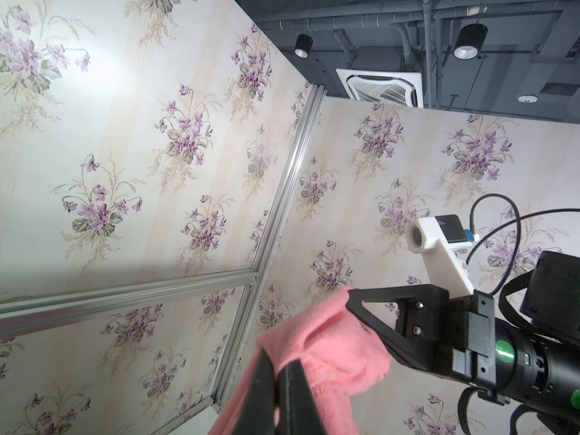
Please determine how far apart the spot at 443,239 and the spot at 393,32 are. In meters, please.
2.791

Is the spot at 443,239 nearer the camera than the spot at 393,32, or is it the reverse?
spot at 443,239

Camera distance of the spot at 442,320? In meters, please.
0.218

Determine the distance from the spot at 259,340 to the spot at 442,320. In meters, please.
0.195

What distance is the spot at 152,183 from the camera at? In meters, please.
0.450

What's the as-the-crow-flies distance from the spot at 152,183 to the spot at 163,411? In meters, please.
0.576

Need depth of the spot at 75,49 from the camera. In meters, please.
0.316

